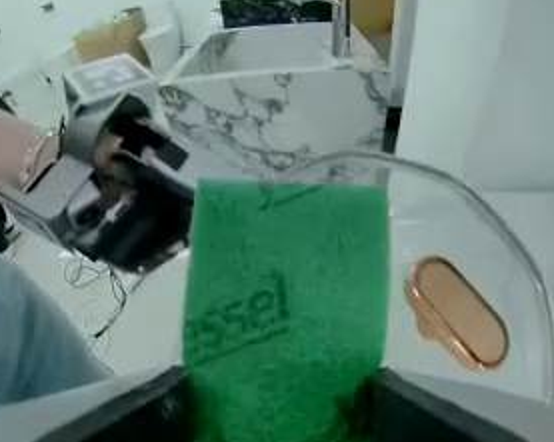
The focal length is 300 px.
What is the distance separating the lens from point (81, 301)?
1169 millimetres

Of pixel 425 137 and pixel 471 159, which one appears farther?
pixel 425 137

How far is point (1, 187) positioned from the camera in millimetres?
174

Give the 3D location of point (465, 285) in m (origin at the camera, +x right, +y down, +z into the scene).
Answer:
(0.107, 0.036, 0.153)

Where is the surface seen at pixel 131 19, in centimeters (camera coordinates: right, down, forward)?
(-165.9, -230.8, 286.5)

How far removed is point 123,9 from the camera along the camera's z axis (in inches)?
116.05

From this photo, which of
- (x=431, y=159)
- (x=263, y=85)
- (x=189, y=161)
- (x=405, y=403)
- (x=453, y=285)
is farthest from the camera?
(x=263, y=85)

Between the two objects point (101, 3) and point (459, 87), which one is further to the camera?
point (101, 3)

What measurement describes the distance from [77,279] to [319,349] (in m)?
1.50

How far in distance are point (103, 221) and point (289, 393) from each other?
0.645 ft

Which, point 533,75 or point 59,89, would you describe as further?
point 59,89

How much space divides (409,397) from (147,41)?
3761mm

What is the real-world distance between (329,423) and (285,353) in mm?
33

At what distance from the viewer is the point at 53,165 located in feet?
0.61

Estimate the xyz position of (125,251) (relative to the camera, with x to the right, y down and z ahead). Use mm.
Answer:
(-119, 23, 220)

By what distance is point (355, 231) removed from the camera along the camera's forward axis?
10.3 cm

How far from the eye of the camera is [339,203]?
0.342 ft

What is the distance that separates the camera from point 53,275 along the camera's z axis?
1271mm

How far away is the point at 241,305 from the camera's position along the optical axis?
102 mm

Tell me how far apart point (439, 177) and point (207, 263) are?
0.808 feet

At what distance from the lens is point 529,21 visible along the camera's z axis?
18.0cm

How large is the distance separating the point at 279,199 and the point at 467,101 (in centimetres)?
27.9

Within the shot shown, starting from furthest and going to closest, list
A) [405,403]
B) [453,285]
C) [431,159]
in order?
[431,159] > [453,285] > [405,403]
